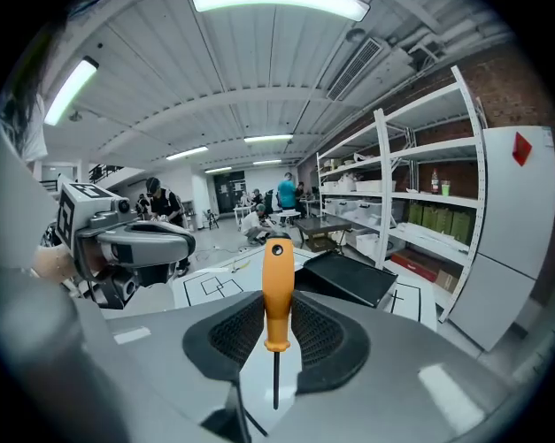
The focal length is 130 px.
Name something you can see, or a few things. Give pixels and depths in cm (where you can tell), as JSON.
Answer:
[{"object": "screwdriver", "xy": [277, 287]}, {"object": "box", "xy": [350, 277], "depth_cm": 32.4}]

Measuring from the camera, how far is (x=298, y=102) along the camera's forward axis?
7.092 ft

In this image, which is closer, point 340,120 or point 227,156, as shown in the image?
point 340,120

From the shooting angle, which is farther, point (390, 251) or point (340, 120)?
point (340, 120)

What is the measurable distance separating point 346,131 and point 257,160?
353.5 cm

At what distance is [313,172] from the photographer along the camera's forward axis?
162.70 inches

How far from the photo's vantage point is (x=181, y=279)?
48.7 centimetres

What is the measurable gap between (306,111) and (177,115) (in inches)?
103.81

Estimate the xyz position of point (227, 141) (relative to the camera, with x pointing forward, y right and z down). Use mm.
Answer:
(3596, -1528, -2418)

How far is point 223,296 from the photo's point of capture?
0.40m

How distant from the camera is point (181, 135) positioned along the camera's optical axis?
2624mm

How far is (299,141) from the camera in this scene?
432.3 cm

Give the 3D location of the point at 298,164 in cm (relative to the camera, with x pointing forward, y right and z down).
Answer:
(530.8, 88.1, -240.2)

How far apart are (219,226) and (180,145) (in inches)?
126.19

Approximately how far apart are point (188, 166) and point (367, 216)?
603.8 cm

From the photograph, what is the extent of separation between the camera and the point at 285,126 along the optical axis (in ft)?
10.67

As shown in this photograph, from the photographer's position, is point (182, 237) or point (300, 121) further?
point (300, 121)

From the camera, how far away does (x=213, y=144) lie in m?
3.59
